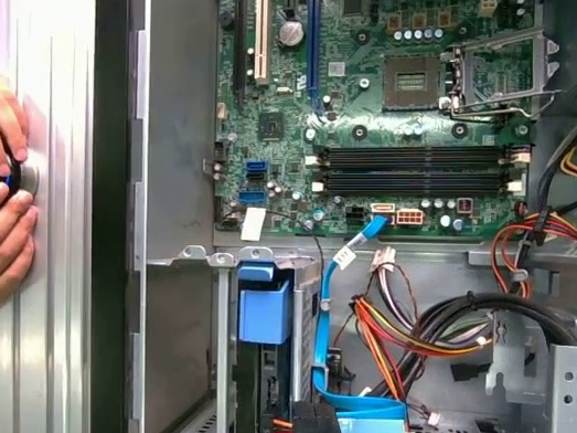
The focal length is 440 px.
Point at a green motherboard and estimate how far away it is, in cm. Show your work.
Location: (367, 102)
Opposite edges: (218, 101), (530, 113)
Span in the image = sqrt((530 - 218)**2 + (113 - 101)**2) = 312 px
Physical span ~ 24.0 cm
Depth = focal length * physical span / span in the image = 440 * 24.0 / 312 = 33.8 cm
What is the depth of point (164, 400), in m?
0.288
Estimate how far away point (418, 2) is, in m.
0.336
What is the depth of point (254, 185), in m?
0.363
